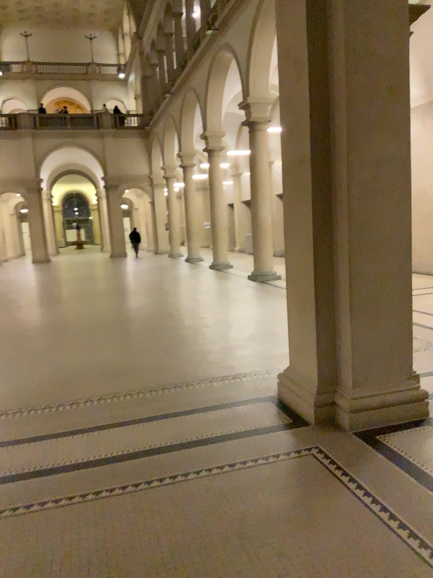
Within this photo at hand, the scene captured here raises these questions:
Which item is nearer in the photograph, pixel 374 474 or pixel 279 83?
pixel 374 474

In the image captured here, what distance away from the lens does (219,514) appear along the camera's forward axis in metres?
2.65

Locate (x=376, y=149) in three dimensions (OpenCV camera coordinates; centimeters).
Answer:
(119, -98, 353)

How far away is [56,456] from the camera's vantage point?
11.4ft

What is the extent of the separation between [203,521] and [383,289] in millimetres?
2134

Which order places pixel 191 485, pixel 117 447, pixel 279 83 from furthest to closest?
pixel 279 83, pixel 117 447, pixel 191 485

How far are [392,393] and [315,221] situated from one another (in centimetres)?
147

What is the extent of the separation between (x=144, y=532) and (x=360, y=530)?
1124 mm

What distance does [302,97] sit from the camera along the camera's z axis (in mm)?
3713

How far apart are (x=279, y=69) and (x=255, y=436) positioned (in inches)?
112

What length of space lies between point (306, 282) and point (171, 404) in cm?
164

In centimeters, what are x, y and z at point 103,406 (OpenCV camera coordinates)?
(-102, 113, 438)

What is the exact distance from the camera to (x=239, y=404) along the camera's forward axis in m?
4.26

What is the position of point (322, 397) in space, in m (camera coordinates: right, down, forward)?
(0.85, 0.91, 3.82)

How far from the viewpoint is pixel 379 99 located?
349cm

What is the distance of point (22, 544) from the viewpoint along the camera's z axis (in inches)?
97.6

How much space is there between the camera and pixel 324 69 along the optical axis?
3.56m

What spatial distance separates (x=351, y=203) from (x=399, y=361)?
1.31 metres

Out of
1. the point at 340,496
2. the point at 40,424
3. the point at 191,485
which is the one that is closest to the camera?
the point at 340,496

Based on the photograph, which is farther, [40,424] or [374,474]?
[40,424]

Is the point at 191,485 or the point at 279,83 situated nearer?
the point at 191,485

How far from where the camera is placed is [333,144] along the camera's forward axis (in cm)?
361

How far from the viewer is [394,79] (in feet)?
11.5
